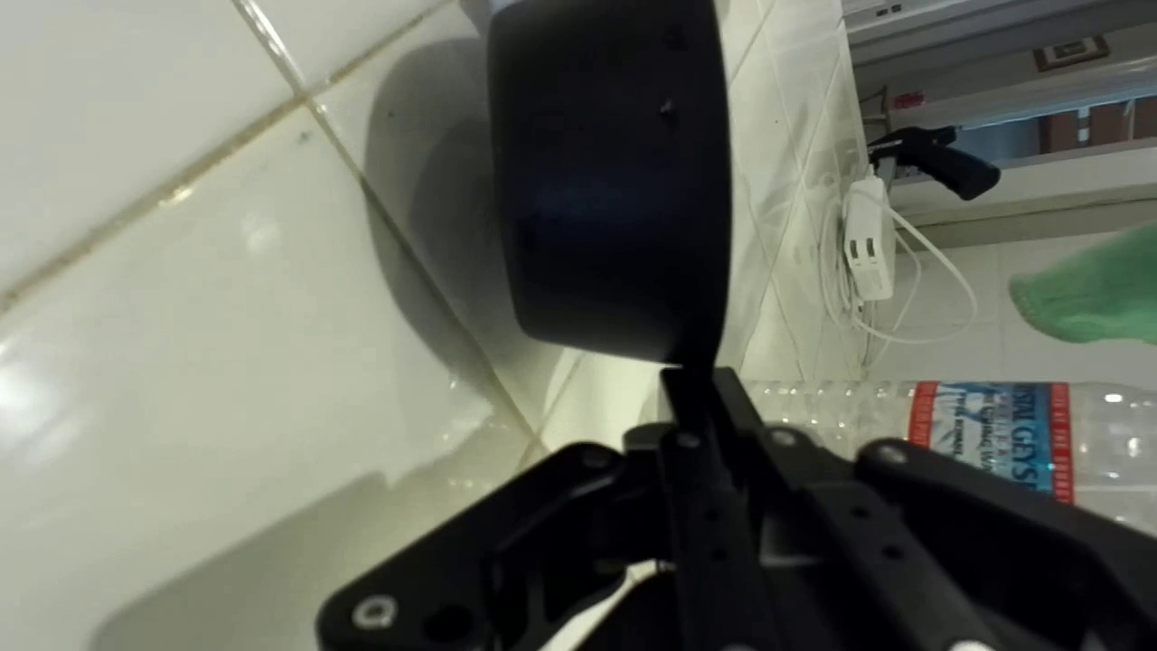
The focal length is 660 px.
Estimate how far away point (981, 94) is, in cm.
282.0
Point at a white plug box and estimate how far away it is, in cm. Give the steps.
Location: (870, 229)
Edge pixels: (868, 300), (871, 176)
Apparent size = √((871 - 868)² + (300 - 176)²) = 124 px
Physical size ≈ 11.3 cm
Distance = focal length · physical size / apparent size = 660 · 11.3 / 124 = 60.1 cm
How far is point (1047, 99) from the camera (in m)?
2.713
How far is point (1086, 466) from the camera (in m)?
0.181
